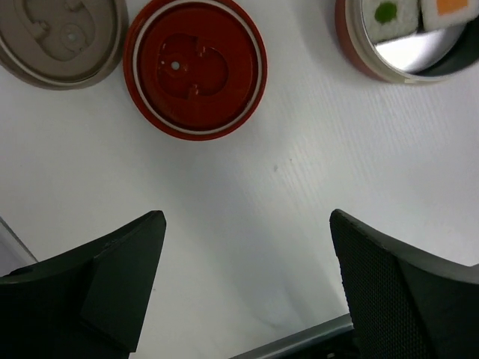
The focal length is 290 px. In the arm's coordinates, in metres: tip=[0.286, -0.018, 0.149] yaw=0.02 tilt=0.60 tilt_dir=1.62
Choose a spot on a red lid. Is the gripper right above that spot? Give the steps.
Red lid: at (194, 69)
Going straight down, the gripper lands at: (249, 163)
Error right in the picture ~ -0.046 m
Error up in the picture ~ 0.083 m
Picture right, in the arm's axes = (cos(yaw), sin(yaw)) = (cos(0.02), sin(0.02)) = (1.000, 0.020)
Picture up, in the arm's axes = (-sin(yaw), cos(yaw)) = (-0.020, 1.000)
Move = error right * picture right + error up * picture up = -0.046 * (1.000, 0.020) + 0.083 * (-0.020, 1.000) = (-0.048, 0.082) m
Target = tip + move = (0.286, -0.018) + (-0.048, 0.082) = (0.238, 0.064) m
Length of the move = sqrt((-0.048)**2 + 0.082**2) = 0.095 m
Lined up (within 0.02 m)? 0.095 >= 0.02, so no
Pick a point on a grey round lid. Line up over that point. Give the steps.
Grey round lid: at (63, 37)
Going straight down, the gripper lands at: (249, 163)
Error right in the picture ~ -0.151 m
Error up in the picture ~ 0.108 m
Picture right, in the arm's axes = (cos(yaw), sin(yaw)) = (cos(0.02), sin(0.02)) = (1.000, 0.020)
Picture up, in the arm's axes = (-sin(yaw), cos(yaw)) = (-0.020, 1.000)
Move = error right * picture right + error up * picture up = -0.151 * (1.000, 0.020) + 0.108 * (-0.020, 1.000) = (-0.153, 0.105) m
Target = tip + move = (0.286, -0.018) + (-0.153, 0.105) = (0.133, 0.087) m
Length of the move = sqrt((-0.153)**2 + 0.105**2) = 0.186 m
Lined up before moving (within 0.02 m)? 0.186 >= 0.02, so no
